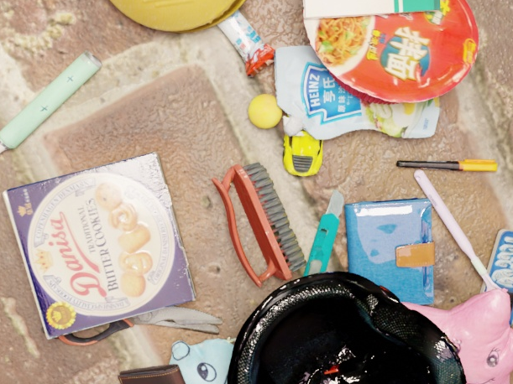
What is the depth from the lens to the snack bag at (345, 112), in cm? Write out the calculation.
Edges: (275, 98), (438, 99)
Real size parallel to the image plane ≈ 18.8 cm
Size in the image = √((438 − 275)² + (99 − 98)²) = 163 px
Focal length ≈ 770 px
Distance = focal length × real size / size in the image = 770 × 18.8 / 163 = 88.8 cm
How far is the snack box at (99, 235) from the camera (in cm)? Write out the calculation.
Edges: (23, 263), (176, 222)
Real size parallel to the image plane ≈ 18.5 cm
Size in the image = √((176 − 23)² + (263 − 222)²) = 158 px
Distance = focal length × real size / size in the image = 770 × 18.5 / 158 = 90.2 cm
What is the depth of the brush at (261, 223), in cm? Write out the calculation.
Edges: (236, 163), (286, 280)
Real size parallel to the image plane ≈ 14.9 cm
Size in the image = √((286 − 236)² + (280 − 163)²) = 127 px
Distance = focal length × real size / size in the image = 770 × 14.9 / 127 = 90.3 cm
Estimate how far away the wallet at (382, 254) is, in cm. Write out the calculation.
Edges: (401, 199), (402, 301)
Real size parallel to the image plane ≈ 12.5 cm
Size in the image = √((402 − 401)² + (301 − 199)²) = 102 px
Distance = focal length × real size / size in the image = 770 × 12.5 / 102 = 94.4 cm
